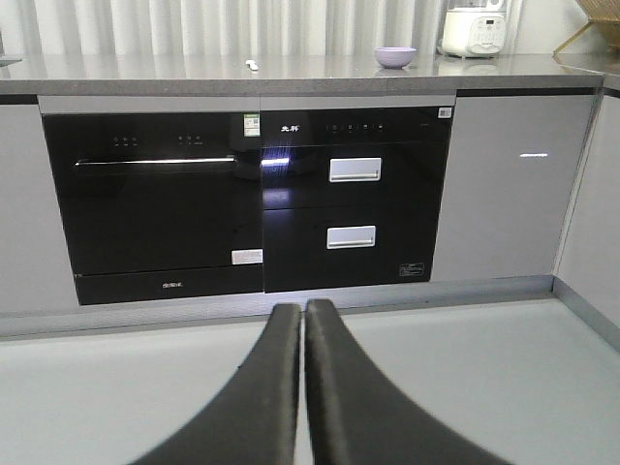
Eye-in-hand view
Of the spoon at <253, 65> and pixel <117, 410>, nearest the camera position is pixel <117, 410>.
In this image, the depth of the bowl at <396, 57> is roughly 1.50 m.
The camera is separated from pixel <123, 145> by 1.35 m.
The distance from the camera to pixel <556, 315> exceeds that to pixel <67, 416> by 0.45 m.
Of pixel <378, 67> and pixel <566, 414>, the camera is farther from pixel <378, 67>.
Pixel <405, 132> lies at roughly 1.47 m from the camera.
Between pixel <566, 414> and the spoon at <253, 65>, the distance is 1.35 m.
